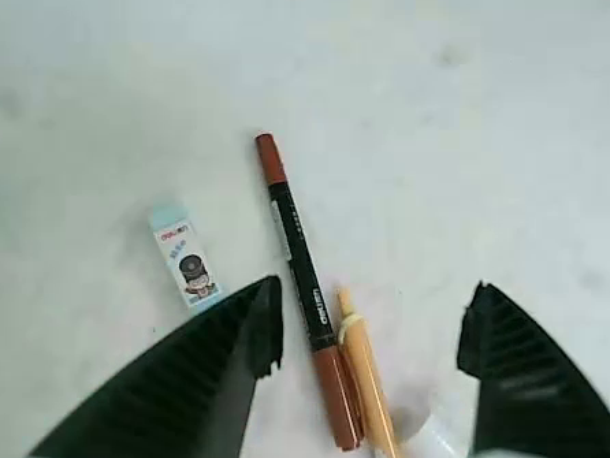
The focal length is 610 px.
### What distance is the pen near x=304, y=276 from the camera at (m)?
around 0.274 metres

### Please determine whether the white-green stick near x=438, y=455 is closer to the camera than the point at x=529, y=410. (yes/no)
no

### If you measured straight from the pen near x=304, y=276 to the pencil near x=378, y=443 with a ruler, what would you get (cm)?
around 7.6 centimetres

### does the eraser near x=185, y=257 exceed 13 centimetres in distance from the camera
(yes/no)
yes

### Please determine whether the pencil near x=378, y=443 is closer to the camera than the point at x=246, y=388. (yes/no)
no

